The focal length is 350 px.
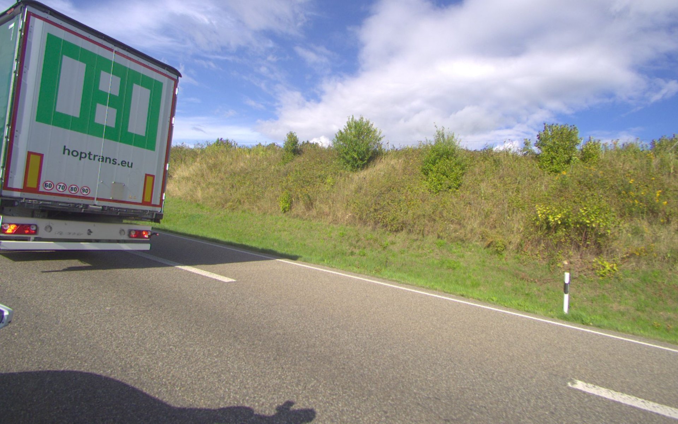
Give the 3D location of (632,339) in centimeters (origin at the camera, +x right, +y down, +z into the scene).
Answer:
(562, 218, 672)

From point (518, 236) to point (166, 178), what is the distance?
12552mm

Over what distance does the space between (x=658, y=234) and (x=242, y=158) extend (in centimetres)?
2732

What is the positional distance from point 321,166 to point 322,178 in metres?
1.55

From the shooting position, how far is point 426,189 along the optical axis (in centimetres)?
1796

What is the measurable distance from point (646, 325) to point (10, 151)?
14.1 m

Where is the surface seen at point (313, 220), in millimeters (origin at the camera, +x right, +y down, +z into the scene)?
(-1475, -49, 18746)

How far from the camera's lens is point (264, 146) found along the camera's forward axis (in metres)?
34.4

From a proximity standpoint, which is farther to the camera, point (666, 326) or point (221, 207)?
point (221, 207)

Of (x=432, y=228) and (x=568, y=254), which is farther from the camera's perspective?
(x=432, y=228)

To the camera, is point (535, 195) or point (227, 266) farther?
point (535, 195)

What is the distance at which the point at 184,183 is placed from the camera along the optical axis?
27463 mm

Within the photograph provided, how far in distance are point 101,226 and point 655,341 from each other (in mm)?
10766

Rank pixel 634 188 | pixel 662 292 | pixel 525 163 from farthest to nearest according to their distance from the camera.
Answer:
pixel 525 163
pixel 634 188
pixel 662 292

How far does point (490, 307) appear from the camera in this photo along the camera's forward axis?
26.2 ft

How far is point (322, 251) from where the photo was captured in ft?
51.1

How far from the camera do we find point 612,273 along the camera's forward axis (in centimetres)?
1164

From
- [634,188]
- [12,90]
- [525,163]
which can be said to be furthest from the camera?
[525,163]

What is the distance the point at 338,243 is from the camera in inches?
635

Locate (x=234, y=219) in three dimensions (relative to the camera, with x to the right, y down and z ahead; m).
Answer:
(-6.27, -0.14, 20.62)

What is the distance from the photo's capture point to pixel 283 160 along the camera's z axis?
87.0 ft

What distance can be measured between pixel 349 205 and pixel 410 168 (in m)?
4.65

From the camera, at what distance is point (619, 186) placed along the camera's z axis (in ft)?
48.4
